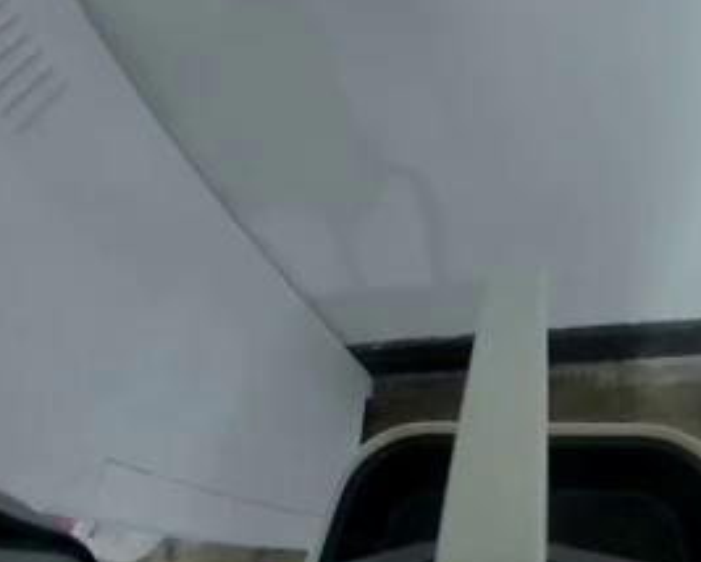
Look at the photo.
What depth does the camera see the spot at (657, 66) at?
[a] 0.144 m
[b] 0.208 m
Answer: b
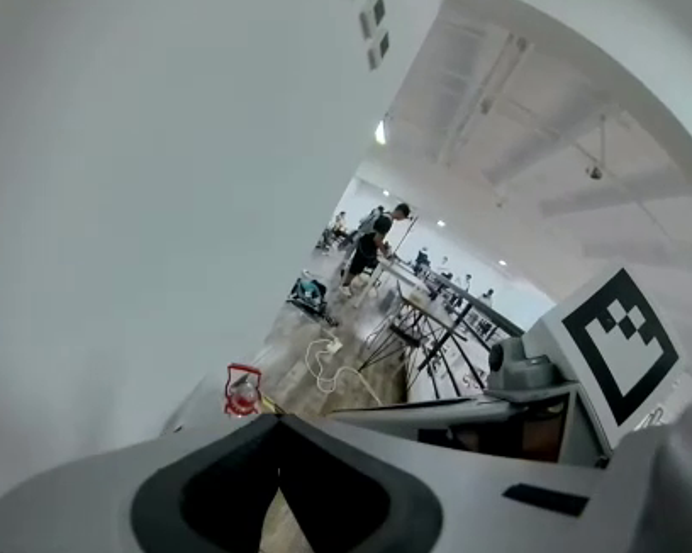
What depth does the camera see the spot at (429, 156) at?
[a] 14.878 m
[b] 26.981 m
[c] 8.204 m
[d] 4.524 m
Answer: d
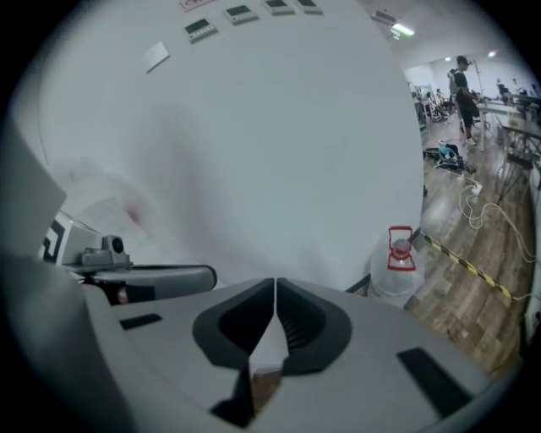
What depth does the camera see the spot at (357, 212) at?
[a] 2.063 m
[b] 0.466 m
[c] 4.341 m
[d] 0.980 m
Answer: b
